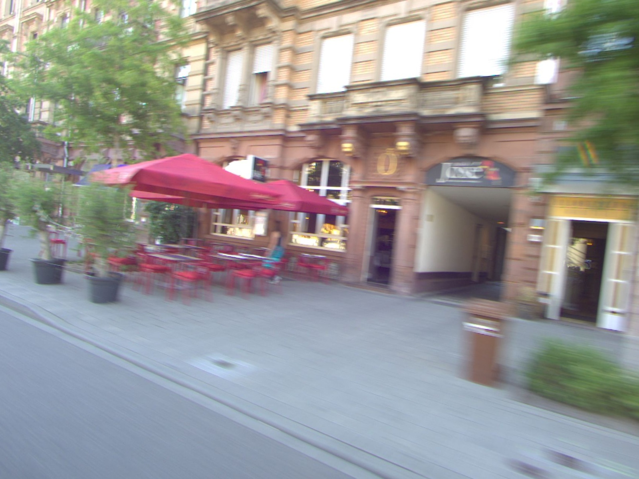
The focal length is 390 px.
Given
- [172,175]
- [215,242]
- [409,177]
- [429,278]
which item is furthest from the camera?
[215,242]

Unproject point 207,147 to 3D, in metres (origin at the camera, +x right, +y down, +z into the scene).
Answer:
(-4.25, -3.39, 15.41)

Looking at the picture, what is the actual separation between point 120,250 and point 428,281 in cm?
899

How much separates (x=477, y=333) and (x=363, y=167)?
798cm

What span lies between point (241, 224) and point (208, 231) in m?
2.54

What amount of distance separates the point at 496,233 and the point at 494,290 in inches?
240

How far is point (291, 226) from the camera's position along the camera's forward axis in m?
13.8

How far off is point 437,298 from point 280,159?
6.73 metres

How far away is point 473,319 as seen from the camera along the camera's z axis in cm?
439

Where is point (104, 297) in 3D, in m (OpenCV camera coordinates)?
(-3.41, 0.90, 6.42)

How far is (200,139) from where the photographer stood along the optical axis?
1546cm

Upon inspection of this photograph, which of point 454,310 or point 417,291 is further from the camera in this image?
point 417,291

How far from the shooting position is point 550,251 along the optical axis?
9318 mm

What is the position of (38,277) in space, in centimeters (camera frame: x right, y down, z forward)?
(-509, 68, 742)

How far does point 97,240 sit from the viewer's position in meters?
6.28

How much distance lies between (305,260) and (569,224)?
25.4 ft

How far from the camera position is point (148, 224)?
1551cm

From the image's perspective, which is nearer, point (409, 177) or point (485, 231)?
point (409, 177)

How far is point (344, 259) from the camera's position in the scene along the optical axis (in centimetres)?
1184

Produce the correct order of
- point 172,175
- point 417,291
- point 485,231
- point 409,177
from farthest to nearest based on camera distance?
1. point 485,231
2. point 417,291
3. point 409,177
4. point 172,175

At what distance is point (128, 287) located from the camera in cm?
812

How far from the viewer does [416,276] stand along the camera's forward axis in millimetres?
11309
